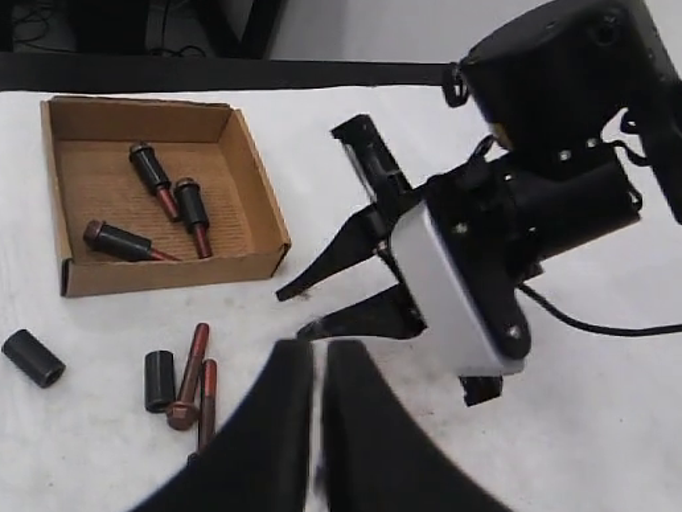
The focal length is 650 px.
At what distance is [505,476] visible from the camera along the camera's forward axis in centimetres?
45.7

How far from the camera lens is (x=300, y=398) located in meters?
0.09

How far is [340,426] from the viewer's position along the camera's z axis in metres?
0.10

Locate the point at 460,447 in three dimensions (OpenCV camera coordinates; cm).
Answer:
(8.0, 12.9, 45.8)

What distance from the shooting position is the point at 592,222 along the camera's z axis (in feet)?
0.93

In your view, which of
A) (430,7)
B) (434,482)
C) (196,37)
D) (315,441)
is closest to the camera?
(434,482)

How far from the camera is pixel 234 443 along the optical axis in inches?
3.21

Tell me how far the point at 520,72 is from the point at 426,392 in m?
0.27

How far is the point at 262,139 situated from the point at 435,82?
26.8 cm

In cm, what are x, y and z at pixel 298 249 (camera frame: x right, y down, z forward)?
(-3.4, -0.5, 51.7)

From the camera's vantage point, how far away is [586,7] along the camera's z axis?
257 millimetres

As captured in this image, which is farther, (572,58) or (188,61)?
(188,61)

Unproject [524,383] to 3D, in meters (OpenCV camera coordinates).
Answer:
(0.139, 0.096, 0.514)

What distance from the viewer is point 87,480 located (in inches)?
14.13

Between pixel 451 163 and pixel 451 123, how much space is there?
69mm

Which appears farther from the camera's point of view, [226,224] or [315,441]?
[226,224]

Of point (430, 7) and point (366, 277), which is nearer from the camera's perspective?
point (366, 277)

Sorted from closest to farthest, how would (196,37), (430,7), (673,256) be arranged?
(673,256) → (430,7) → (196,37)

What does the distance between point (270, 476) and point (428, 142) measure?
0.62 metres

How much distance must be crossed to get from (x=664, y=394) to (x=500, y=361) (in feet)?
1.22

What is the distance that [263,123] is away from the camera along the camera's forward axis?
59.8 cm

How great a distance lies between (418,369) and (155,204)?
23.2 centimetres

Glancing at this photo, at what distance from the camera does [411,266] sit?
25.7 cm
